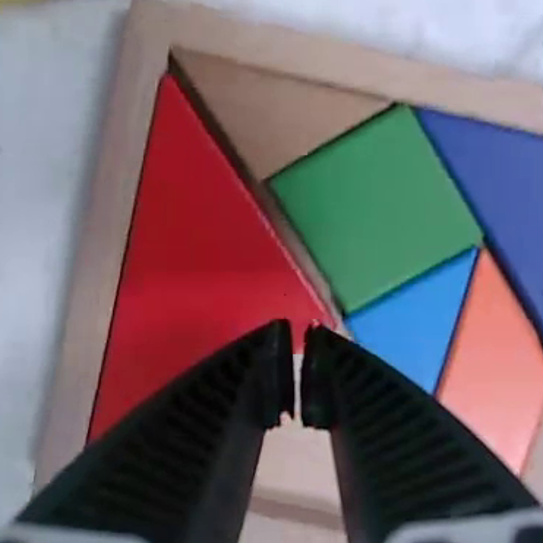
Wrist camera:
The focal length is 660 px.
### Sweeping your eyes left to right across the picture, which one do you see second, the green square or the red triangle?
the green square

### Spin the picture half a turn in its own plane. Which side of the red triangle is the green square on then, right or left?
left

